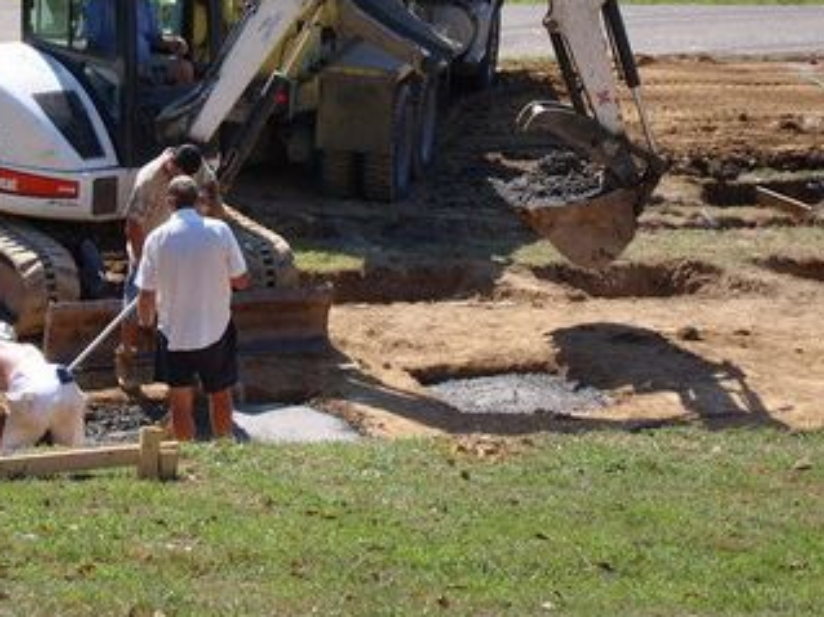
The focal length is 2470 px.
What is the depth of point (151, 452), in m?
12.602
